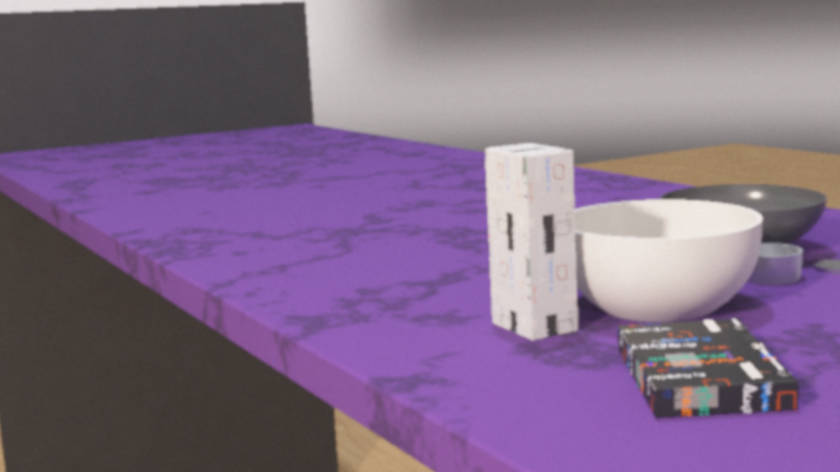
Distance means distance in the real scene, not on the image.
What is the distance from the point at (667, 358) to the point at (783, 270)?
~223 mm
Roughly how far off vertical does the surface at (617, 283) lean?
~21 deg
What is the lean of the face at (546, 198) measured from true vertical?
~0 deg
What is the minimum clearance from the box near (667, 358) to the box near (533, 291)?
~46 mm
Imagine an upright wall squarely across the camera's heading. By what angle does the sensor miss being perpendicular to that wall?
~79 deg
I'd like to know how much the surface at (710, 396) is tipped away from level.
~90 deg
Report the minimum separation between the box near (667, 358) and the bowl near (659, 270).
~31 mm
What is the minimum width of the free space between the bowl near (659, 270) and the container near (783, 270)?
~28 mm
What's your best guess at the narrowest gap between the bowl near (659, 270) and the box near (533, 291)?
~8 mm
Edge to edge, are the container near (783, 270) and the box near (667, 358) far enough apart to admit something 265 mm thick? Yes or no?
no
